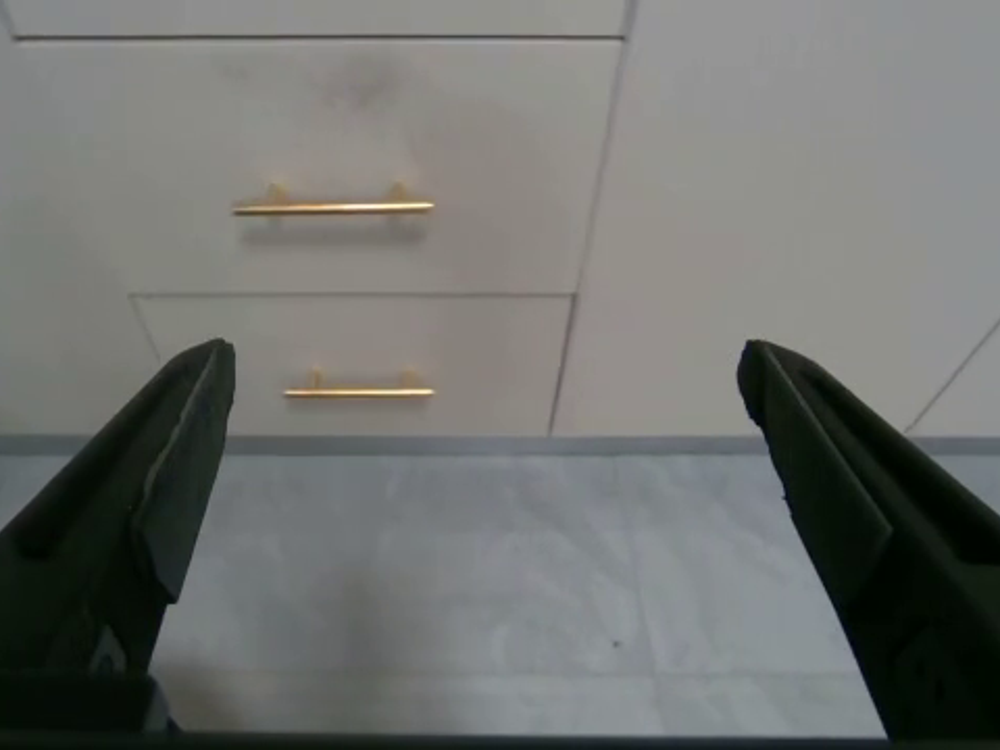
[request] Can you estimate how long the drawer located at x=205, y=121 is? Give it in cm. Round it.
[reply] approximately 41 centimeters
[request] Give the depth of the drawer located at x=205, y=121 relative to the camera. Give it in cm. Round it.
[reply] approximately 49 centimeters
